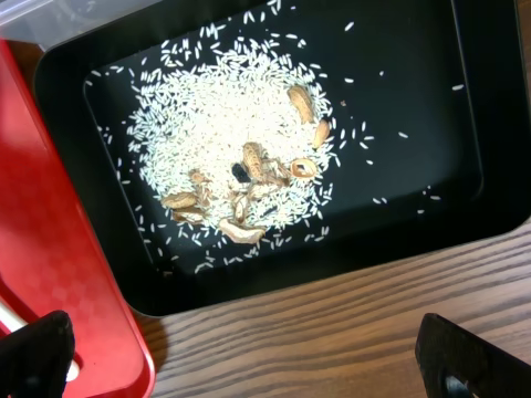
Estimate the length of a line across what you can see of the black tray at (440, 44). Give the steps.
Real span ≈ 27.1 cm
Edge pixels: (72, 180), (524, 72)
Span in the image = √((524 - 72)² + (180 - 72)²) = 465 px
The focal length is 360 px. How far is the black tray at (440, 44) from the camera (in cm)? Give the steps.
Depth = focal length · real span / span in the image = 360 · 27.1 / 465 = 21.0 cm
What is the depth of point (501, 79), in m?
0.202
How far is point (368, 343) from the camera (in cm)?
28.3
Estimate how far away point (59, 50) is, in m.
0.212
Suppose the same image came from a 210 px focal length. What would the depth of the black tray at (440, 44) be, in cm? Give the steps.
Depth = focal length · real span / span in the image = 210 · 27.1 / 465 = 12.2 cm
